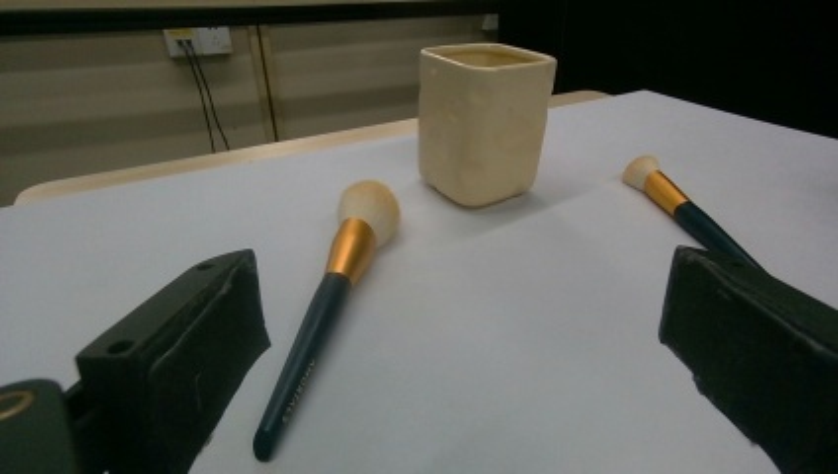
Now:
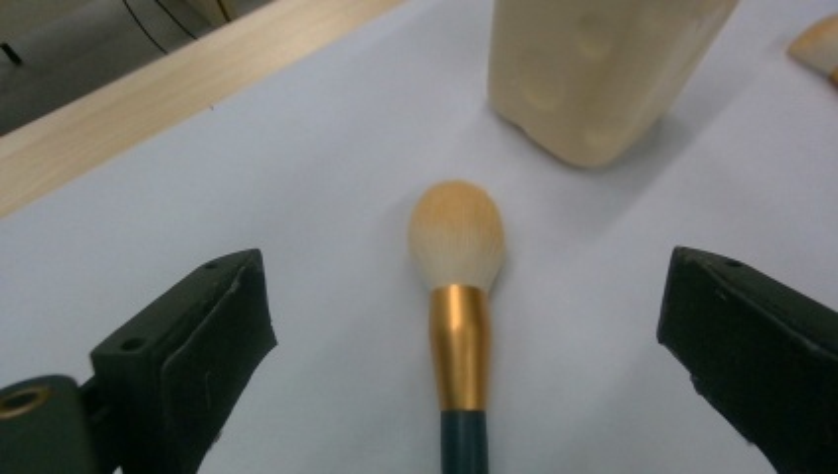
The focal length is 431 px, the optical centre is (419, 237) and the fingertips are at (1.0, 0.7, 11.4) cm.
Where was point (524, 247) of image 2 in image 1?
[416, 237]
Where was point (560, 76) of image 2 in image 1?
[444, 137]
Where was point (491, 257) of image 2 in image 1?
[383, 214]
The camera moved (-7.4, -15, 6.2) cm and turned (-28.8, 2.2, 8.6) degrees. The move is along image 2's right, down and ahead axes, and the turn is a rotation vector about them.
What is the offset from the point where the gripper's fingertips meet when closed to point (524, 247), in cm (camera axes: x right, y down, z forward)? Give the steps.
In image 1: (416, 237)
Lens distortion: small
Without the rotation = (416, 237) rotated by (28.8, -2.2, -8.6) degrees = (379, 3)
Shift in y = 3 - 247 = -244 px
Pixels from centre = 3 - 237 = -234 px
Depth = (focal length * move down - pixels from centre * move ahead) / shift = (431 * (-15) - (-234) * 6.2) / (-244) = (-6465 - (-1450.8)) / (-244) = -5014.2 / (-244) = 20.6 cm
Right of the camera = (x - centre x) * depth / focal length = (524 - 419) * 20.6 / 431 = 5.0 cm
Down from the camera = (y - centre y) * depth / focal length = (247 - 237) * 20.6 / 431 = 0.5 cm
Offset = (right, down, depth) - fingertips = (5.0, 0.5, 20.6) - (1.0, 0.7, 11.4) = (4.0, -0.2, 9.2) cm
Would the fingertips close on that exact spot? no
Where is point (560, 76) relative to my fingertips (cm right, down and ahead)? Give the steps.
In image 1: (444, 137)
Lens distortion: small
Without the rotation = (444, 137) rotated by (28.8, -2.2, -8.6) degrees = (392, -150)
Shift in y = -150 - 76 = -226 px
Pixels from centre = -150 - 237 = -387 px
Depth = (focal length * move down - pixels from centre * move ahead) / shift = (431 * (-15) - (-387) * 6.2) / (-226) = (-6465 - (-2399.4)) / (-226) = -4065.6 / (-226) = 18.0 cm
Right of the camera = (x - centre x) * depth / focal length = (560 - 419) * 18.0 / 431 = 5.9 cm
Down from the camera = (y - centre y) * depth / focal length = (76 - 237) * 18.0 / 431 = -6.7 cm
Offset = (right, down, depth) - fingertips = (5.9, -6.7, 18.0) - (1.0, 0.7, 11.4) = (4.9, -7.4, 6.6) cm
Would the fingertips close on that exact spot? no
